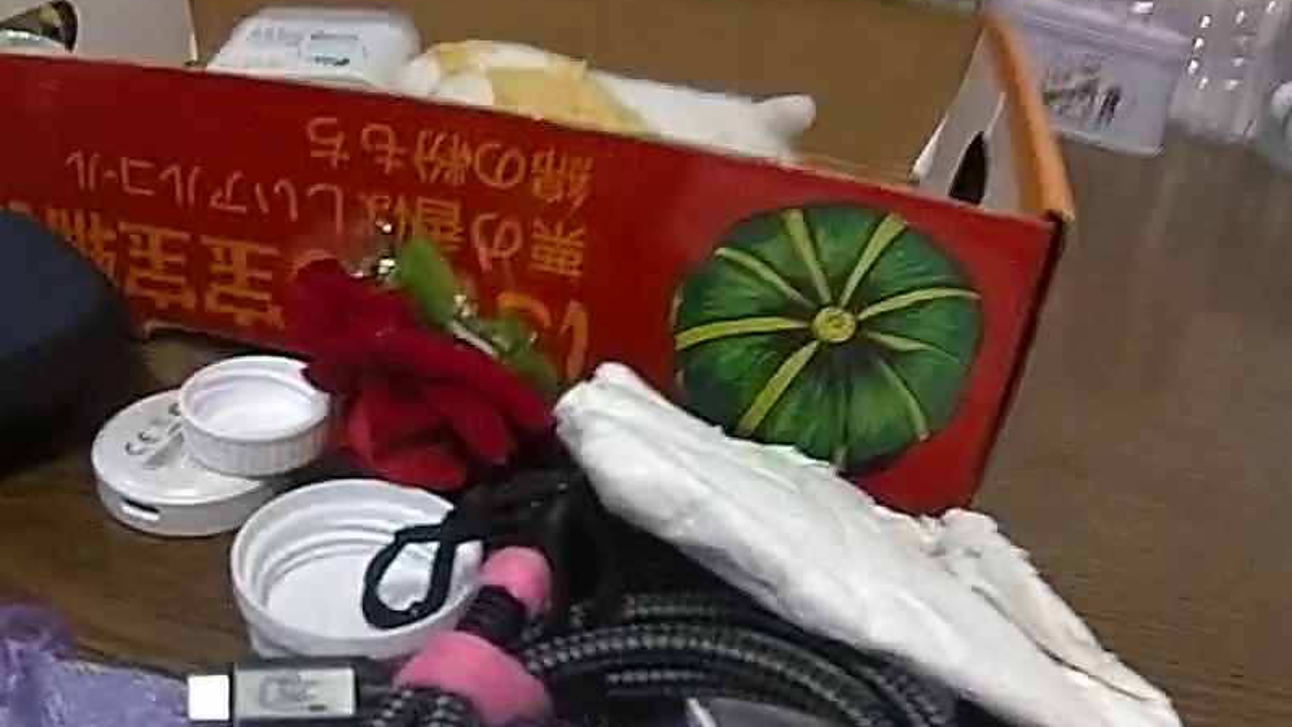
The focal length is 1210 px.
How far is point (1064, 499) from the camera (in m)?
0.26
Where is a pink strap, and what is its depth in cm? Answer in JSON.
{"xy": [455, 661], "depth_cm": 15.8}
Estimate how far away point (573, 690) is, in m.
0.17
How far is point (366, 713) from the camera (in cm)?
16.7
